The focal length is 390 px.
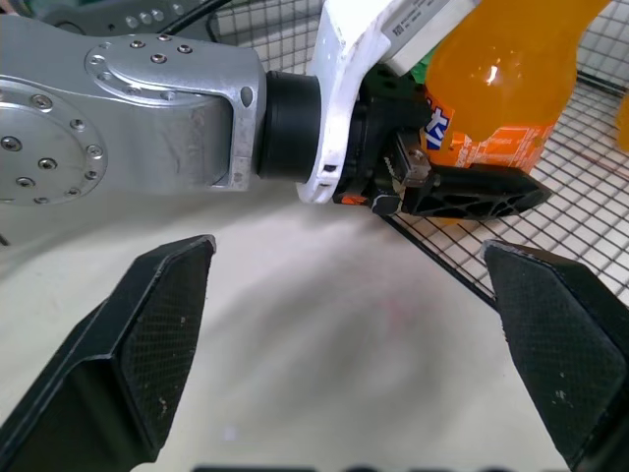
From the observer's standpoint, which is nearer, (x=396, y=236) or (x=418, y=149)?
(x=418, y=149)

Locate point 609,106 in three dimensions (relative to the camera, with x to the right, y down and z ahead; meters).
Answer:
(0.238, -0.102, 0.306)

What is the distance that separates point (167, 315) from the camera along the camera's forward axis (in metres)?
0.073

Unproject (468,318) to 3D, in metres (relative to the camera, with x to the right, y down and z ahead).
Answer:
(0.077, 0.040, 0.188)

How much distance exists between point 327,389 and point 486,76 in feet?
0.461

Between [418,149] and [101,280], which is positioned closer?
[418,149]

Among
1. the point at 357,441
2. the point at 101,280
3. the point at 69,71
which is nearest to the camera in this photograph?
the point at 69,71

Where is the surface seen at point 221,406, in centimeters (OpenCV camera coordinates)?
(-3.7, 7.2, 16.2)

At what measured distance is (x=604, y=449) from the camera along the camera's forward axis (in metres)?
0.062

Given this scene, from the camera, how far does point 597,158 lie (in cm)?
26.7

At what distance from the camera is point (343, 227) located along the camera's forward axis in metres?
0.231

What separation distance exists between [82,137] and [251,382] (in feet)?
0.381

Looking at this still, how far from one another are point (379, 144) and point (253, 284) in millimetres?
98

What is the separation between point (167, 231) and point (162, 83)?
119 mm

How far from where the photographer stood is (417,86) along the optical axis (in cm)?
15.4

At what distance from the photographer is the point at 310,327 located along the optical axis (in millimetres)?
187

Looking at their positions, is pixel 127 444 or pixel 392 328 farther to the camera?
pixel 392 328

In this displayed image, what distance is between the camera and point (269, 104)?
0.143 metres

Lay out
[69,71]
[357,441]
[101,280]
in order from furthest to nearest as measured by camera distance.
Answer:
[101,280] > [357,441] > [69,71]

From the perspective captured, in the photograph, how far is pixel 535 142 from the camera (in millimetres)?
163

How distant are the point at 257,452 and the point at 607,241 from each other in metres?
0.214

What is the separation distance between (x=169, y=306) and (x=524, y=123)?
15.0 centimetres

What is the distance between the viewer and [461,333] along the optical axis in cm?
18.3
